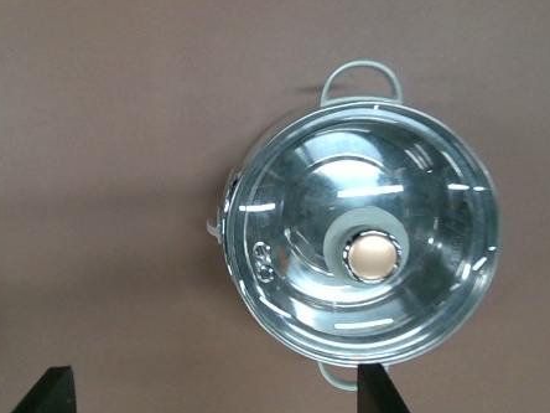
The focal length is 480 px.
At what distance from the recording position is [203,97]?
1.754 feet

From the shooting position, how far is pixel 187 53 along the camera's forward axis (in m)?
0.53

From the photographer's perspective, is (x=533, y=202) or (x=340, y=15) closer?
(x=340, y=15)

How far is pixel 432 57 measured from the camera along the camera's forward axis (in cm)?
52.8

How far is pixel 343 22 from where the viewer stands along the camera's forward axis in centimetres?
52.1

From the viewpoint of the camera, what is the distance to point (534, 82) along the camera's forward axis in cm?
53.2

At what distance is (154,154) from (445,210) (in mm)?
319

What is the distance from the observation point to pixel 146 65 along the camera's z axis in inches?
20.79

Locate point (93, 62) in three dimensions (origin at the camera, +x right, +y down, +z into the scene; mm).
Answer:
(-205, -163, 527)

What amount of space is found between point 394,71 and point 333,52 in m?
0.07

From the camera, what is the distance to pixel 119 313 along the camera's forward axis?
0.58 m

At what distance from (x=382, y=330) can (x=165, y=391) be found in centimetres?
29.0

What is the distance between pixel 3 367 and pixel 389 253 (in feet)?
1.68

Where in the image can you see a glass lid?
(363, 253)

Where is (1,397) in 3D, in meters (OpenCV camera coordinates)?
(-0.351, 0.246, 0.597)

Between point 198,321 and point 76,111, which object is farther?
point 198,321

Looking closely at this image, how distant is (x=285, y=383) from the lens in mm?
593
